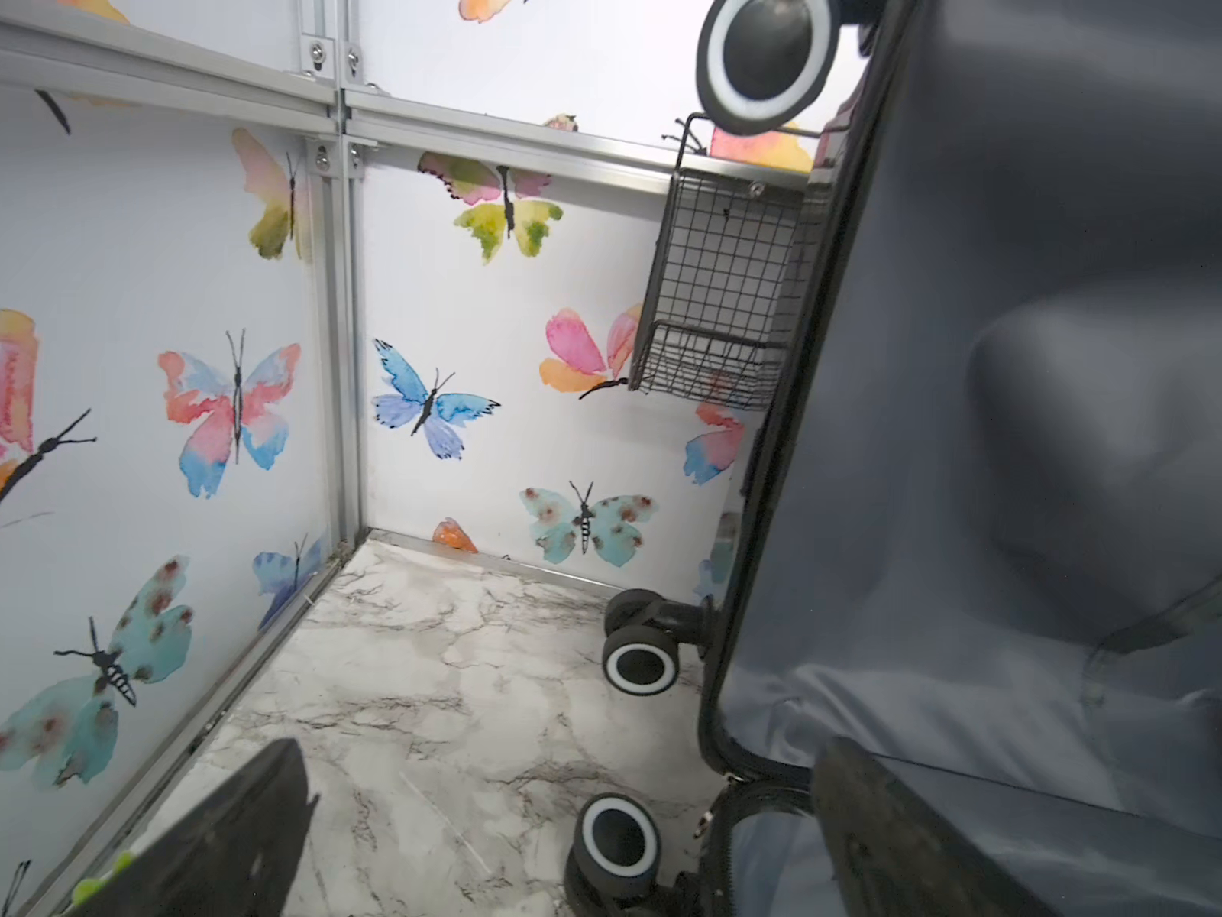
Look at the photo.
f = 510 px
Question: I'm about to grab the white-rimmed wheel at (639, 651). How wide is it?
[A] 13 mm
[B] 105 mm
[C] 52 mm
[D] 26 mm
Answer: [C]

